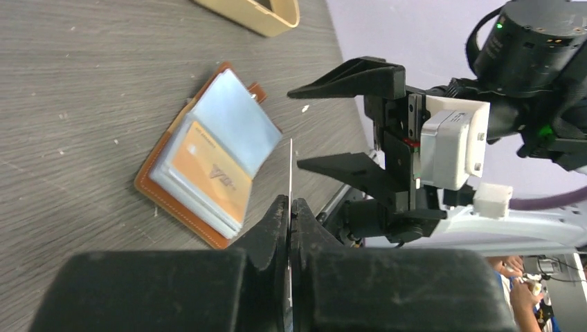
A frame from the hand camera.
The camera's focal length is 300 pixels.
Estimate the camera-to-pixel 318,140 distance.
approximately 49.0 centimetres
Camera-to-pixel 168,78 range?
approximately 25.5 centimetres
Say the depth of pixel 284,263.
approximately 7.7 centimetres
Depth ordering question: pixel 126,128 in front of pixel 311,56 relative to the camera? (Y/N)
Y
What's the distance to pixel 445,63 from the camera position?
approximately 63.2 centimetres
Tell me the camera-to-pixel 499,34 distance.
approximately 21.4 centimetres
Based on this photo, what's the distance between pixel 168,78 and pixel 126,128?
approximately 6.5 centimetres
